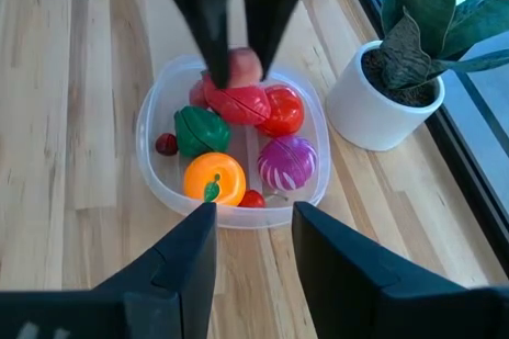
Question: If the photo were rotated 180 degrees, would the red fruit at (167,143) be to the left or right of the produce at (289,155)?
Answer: right

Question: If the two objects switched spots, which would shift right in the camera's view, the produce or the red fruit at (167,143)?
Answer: the red fruit

